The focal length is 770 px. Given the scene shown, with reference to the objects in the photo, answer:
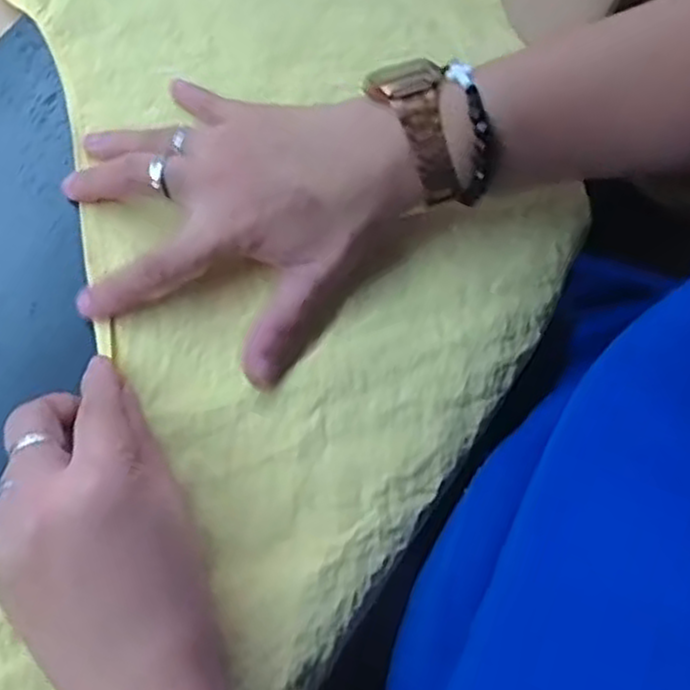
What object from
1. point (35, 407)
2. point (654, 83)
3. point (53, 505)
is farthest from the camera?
point (654, 83)

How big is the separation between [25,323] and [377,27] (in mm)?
246

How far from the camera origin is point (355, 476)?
0.358 m

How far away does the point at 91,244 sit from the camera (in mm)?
373

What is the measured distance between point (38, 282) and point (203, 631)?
0.176m

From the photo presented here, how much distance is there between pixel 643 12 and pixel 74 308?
0.296 metres

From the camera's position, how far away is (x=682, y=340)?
24.9cm

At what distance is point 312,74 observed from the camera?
406mm

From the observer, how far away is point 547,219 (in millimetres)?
393

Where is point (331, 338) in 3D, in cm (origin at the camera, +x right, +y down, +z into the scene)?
(-0.7, -0.4, 36.6)

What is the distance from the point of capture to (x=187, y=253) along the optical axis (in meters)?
0.343

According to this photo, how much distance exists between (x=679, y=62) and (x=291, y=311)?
20.9 centimetres

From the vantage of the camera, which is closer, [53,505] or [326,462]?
[53,505]

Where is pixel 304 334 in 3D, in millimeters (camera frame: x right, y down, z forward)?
(-19, -6, 360)

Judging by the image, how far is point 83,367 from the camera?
35.6cm

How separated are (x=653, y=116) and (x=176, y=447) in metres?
0.266

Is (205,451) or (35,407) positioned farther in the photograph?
(205,451)

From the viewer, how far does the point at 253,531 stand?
1.133 feet

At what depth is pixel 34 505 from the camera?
0.938ft

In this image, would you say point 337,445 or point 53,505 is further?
point 337,445

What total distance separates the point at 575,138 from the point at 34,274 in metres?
0.266

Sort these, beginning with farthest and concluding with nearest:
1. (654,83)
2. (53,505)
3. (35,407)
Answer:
1. (654,83)
2. (35,407)
3. (53,505)

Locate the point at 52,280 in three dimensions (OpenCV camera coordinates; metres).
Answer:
(-0.139, -0.031, 0.365)
